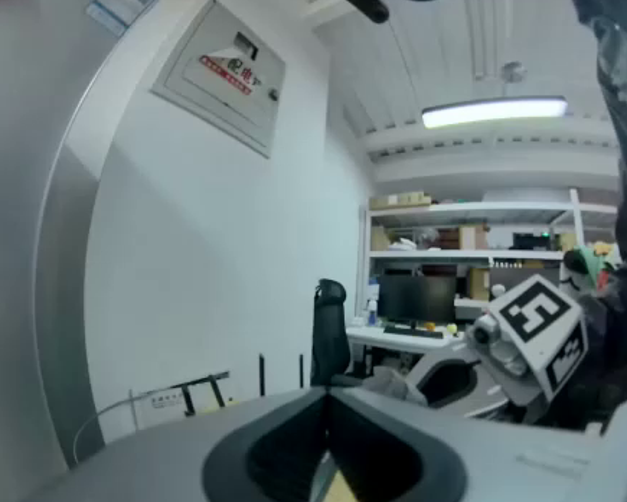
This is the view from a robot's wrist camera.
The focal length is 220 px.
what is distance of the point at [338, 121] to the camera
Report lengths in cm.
159.9 cm.
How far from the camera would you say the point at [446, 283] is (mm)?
1503 mm.
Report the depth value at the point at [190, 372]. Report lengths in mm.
512 mm.
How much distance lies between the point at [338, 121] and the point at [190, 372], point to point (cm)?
180.3 cm.
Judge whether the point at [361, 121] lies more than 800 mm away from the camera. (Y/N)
Y.
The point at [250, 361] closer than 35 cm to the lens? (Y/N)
N.
